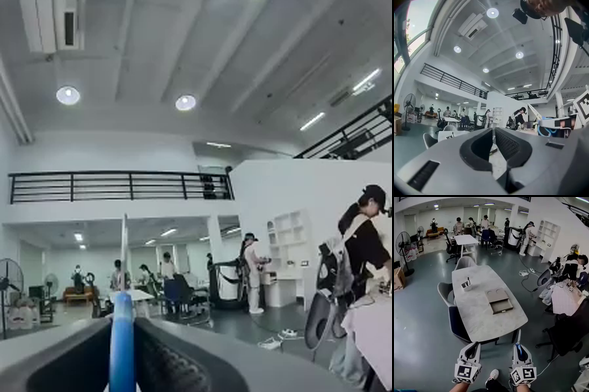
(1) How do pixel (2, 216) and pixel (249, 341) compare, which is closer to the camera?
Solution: Pixel (249, 341).
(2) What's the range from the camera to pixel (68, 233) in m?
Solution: 4.80 m.
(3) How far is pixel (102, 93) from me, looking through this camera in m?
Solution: 4.79 m.
